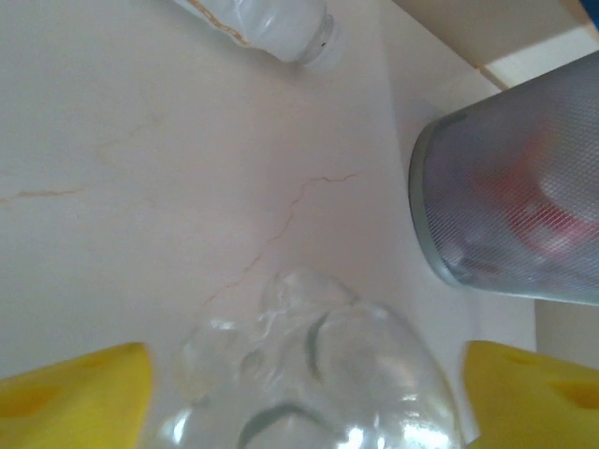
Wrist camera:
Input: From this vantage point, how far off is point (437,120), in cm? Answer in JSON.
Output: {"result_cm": 42.5}
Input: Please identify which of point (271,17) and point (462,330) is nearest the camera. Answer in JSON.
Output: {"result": "point (271,17)"}
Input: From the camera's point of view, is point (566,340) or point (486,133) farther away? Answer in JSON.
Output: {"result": "point (566,340)"}
